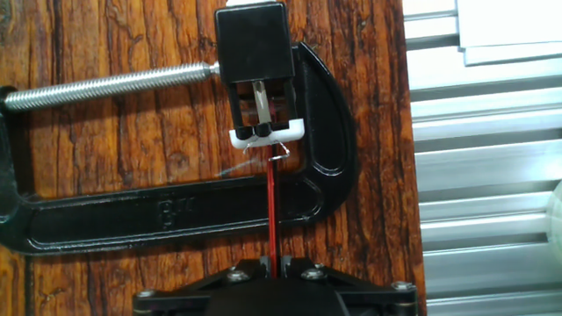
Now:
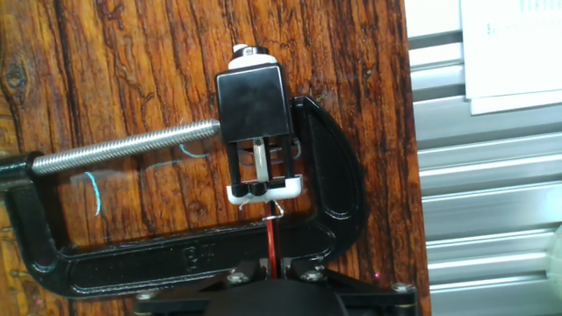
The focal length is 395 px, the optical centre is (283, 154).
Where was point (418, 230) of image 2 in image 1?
[411, 190]
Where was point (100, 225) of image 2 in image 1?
[71, 174]
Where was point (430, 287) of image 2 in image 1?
[423, 251]
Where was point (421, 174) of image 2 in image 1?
[414, 127]
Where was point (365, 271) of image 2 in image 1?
[355, 234]
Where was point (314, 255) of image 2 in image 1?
[300, 215]
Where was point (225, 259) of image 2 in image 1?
[204, 216]
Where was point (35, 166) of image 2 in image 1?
[8, 101]
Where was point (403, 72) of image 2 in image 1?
[397, 25]
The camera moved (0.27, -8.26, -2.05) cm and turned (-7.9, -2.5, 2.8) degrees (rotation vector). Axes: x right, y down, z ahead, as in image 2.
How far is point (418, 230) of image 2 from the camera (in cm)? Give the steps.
Match in image 1: (411, 190)
Lens distortion: small
With the camera's turn undone = (411, 190) rotated by (7.9, 2.5, -2.8) degrees = (430, 129)
Shift in y = 129 − 230 = -101 px
Pixels from centre = 129 − 154 = -25 px
Depth = (focal length × move down − pixels from centre × move ahead) / shift = (395 × (-8.26) − (-25) × (-2.05)) / (-101) = (-3262.7 − 51.25) / (-101) = -3313.95 / (-101) = 32.8 cm
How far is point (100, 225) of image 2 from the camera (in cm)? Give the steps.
Match in image 1: (71, 174)
Lens distortion: small
With the camera's turn undone = (71, 174) rotated by (7.9, 2.5, -2.8) degrees = (92, 129)
Shift in y = 129 − 225 = -96 px
Pixels from centre = 129 − 154 = -25 px
Depth = (focal length × move down − pixels from centre × move ahead) / shift = (395 × (-8.26) − (-25) × (-2.05)) / (-96) = (-3262.7 − 51.25) / (-96) = -3313.95 / (-96) = 34.5 cm
